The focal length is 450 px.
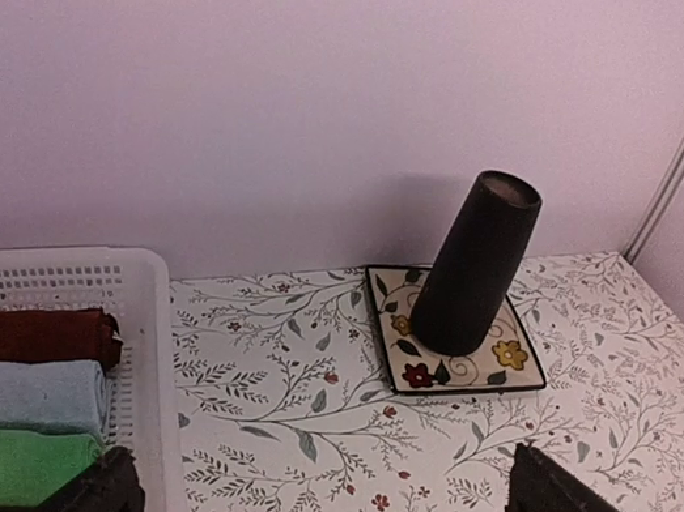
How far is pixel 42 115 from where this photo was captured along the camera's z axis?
0.355 m

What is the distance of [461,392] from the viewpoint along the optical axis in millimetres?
472

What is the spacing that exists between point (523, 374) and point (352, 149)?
34.5cm

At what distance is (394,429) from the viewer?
44.0 centimetres

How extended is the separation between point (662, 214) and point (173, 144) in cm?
92.2

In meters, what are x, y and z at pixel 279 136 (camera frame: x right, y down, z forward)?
(-0.067, -0.128, 0.463)

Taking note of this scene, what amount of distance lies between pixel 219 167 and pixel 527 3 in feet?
1.335

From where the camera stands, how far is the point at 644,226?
2.657ft

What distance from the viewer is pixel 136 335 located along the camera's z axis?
444mm

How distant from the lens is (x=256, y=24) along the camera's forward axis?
0.376 metres

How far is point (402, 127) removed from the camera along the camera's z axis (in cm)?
50.2

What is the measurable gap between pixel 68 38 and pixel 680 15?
2.716 ft

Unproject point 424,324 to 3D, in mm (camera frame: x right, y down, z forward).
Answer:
(97, 80, 513)

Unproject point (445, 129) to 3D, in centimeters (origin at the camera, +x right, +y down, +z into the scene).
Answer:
(12.7, -15.4, 52.3)

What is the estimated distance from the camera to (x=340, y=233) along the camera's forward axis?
580mm

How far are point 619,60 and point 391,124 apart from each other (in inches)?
14.80

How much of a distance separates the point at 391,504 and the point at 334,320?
23.8 cm

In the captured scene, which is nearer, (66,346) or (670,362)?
(66,346)

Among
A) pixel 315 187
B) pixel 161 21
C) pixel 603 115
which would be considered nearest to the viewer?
pixel 161 21

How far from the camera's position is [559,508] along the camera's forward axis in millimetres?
70

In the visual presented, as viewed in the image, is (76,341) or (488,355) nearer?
(76,341)

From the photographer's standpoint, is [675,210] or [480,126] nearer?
[480,126]

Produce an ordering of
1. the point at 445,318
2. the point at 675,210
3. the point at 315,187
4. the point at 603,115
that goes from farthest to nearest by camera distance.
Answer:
the point at 675,210 > the point at 603,115 > the point at 315,187 > the point at 445,318
